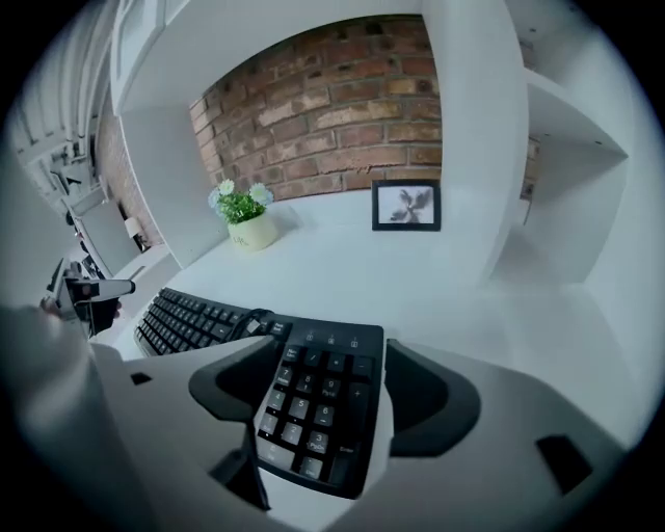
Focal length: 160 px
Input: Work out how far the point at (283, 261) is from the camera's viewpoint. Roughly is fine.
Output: Approximately 321 mm.
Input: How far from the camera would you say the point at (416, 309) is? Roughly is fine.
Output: That's 180 mm.
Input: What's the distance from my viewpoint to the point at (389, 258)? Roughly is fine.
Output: The depth is 271 mm.
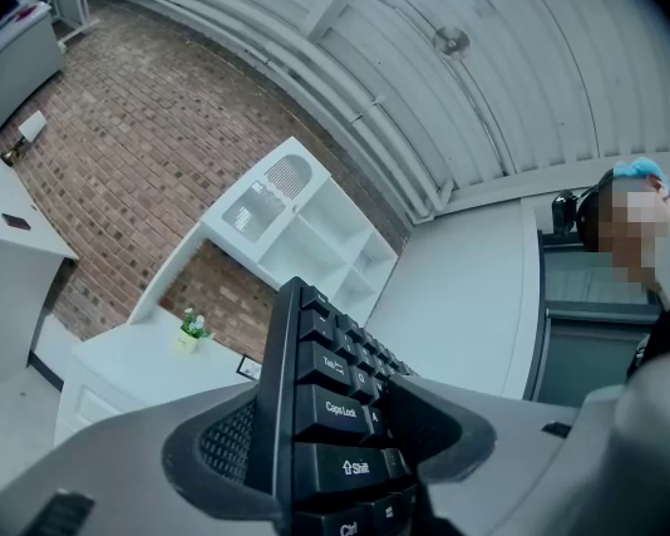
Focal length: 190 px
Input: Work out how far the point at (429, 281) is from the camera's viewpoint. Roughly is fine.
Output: Approximately 1394 mm.
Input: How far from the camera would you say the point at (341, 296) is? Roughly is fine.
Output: That's 1318 mm.
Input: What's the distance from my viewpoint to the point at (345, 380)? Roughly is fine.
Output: The depth is 93 mm.
